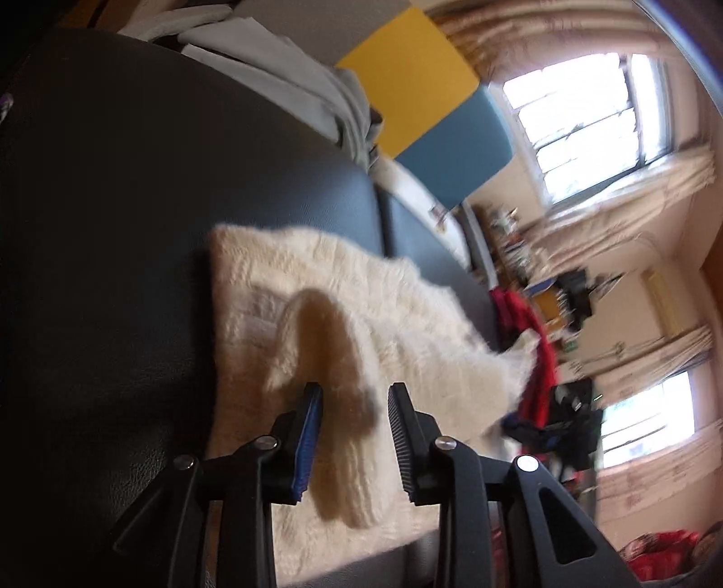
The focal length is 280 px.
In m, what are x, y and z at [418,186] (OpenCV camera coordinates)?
(0.201, -0.409, 0.805)

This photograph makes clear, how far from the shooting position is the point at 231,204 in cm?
18.7

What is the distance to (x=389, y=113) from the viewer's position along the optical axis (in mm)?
698

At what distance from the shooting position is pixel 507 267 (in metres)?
1.226

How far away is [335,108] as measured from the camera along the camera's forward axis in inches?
20.02

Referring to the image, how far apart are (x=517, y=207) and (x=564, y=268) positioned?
568mm

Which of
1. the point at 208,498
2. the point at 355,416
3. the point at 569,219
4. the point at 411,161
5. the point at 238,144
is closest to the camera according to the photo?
the point at 208,498

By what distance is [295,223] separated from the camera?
232 mm

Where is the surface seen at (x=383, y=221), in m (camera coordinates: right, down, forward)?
(0.038, -0.129, 0.366)

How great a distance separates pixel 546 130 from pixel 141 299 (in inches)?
68.44

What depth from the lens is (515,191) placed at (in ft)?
4.277

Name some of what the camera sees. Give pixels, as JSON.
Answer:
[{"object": "dark leather seat", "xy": [113, 203]}]

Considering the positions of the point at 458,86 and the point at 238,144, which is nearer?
the point at 238,144

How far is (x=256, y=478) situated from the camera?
0.208 ft

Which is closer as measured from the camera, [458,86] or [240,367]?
[240,367]

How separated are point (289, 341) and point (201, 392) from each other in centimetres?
5.8

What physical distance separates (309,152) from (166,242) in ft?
0.747

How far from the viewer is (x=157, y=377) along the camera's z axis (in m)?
0.114
